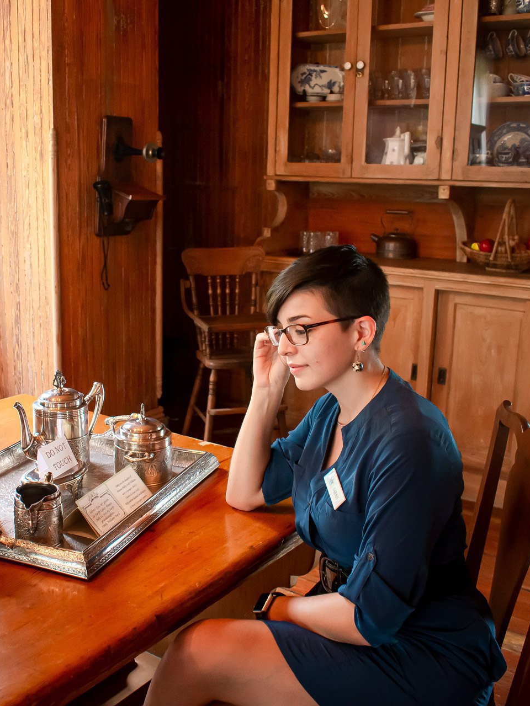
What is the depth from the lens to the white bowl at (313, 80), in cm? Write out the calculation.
Opposite edges: (290, 81), (344, 81)
Actual size across the line of sight ≈ 24.2 cm
Size in pixels = 344 - 290 = 54 px
Focal length ≈ 820 px
Depth = focal length × actual size / size in pixels = 820 × 24.2 / 54 = 367.5 cm
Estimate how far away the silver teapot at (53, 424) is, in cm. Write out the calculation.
Opposite edges: (97, 381), (65, 517)
Actual size across the line of sight ≈ 29.7 cm
Size in pixels = √((97 - 65)² + (517 - 381)²) = 140 px
Depth = focal length × actual size / size in pixels = 820 × 29.7 / 140 = 174.0 cm
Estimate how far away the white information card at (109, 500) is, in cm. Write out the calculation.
Opposite edges: (86, 521), (141, 479)
Actual size across the line of sight ≈ 13.2 cm
Size in pixels = √((141 - 86)² + (521 - 479)²) = 69 px
Depth = focal length × actual size / size in pixels = 820 × 13.2 / 69 = 156.9 cm
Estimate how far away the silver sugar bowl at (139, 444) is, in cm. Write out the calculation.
Opposite edges: (143, 403), (143, 481)
Actual size across the line of sight ≈ 16.3 cm
Size in pixels = 481 - 403 = 78 px
Depth = focal length × actual size / size in pixels = 820 × 16.3 / 78 = 171.4 cm
